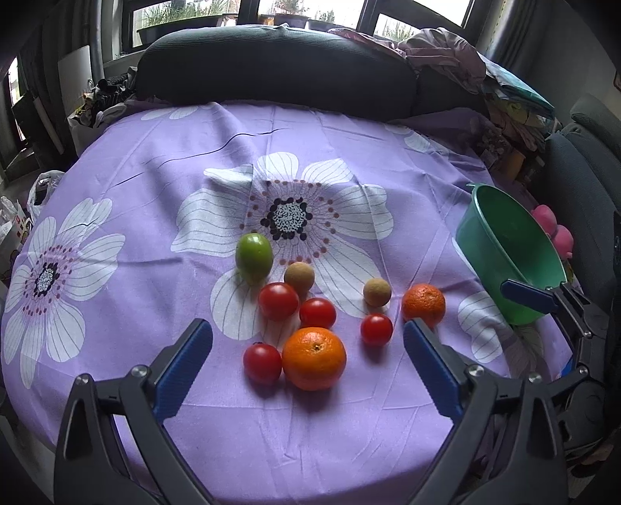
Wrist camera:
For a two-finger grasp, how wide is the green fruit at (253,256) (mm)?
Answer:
about 33 millimeters
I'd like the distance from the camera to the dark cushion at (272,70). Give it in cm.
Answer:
about 42.5 centimeters
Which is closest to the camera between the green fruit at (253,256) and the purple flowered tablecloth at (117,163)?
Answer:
the green fruit
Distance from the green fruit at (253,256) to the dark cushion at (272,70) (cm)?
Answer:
about 48.9 centimeters
